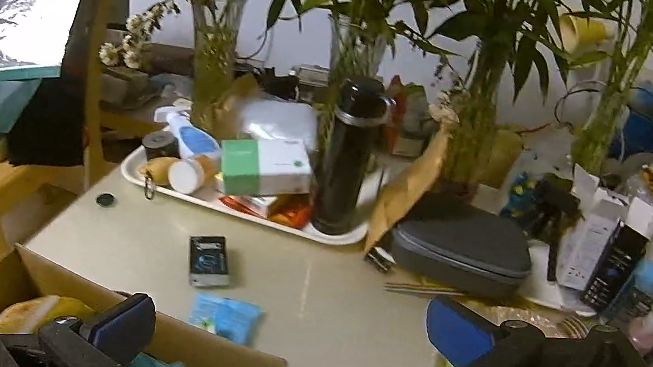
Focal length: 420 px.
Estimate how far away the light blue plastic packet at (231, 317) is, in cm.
51.7
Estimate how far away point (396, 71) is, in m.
1.088
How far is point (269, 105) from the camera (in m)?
0.792
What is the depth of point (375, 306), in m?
0.545
